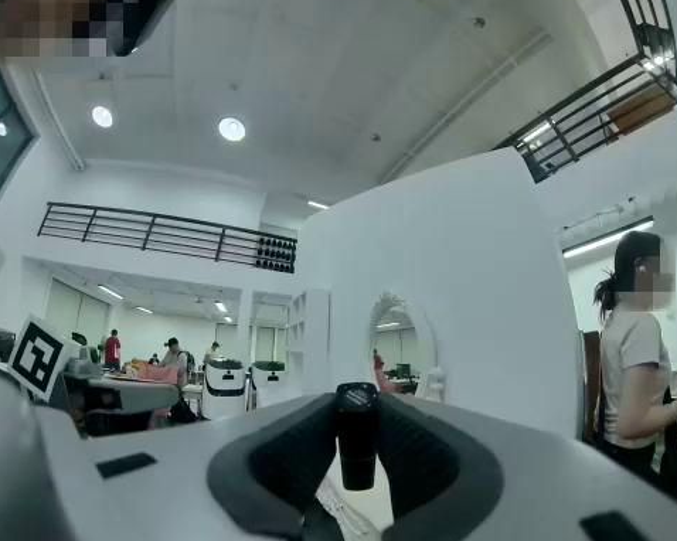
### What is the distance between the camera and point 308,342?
I'd estimate 198.8 centimetres.

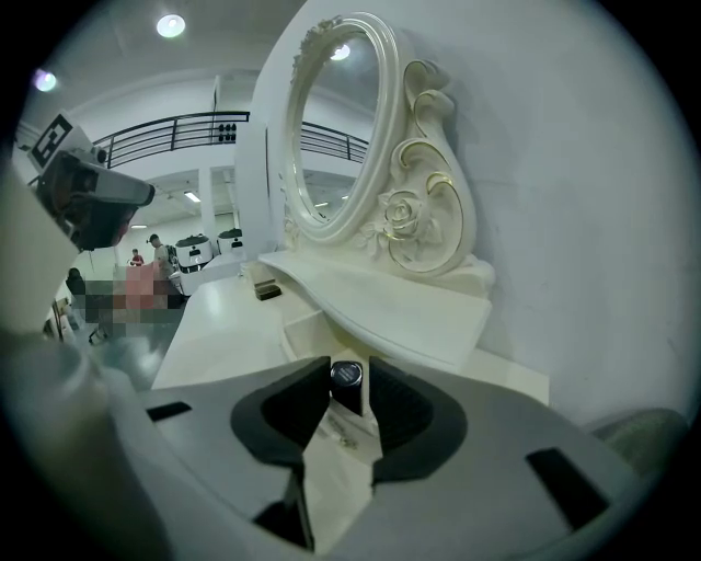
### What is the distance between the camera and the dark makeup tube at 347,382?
I'd estimate 10.0 centimetres.

